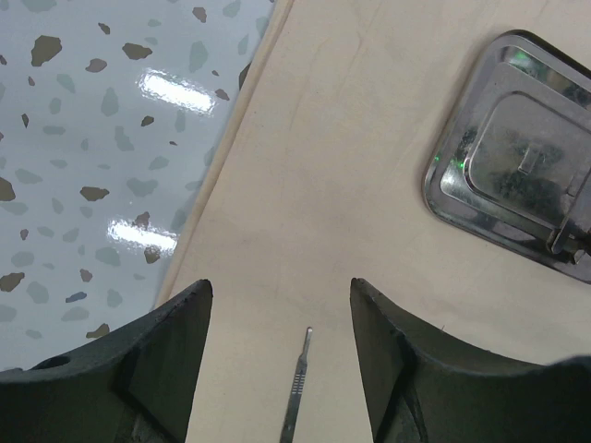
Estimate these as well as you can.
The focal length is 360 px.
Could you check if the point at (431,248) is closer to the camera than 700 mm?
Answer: yes
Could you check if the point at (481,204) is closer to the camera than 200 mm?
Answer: no
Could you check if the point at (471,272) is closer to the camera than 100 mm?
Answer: no
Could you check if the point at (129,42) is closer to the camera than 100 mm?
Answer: no
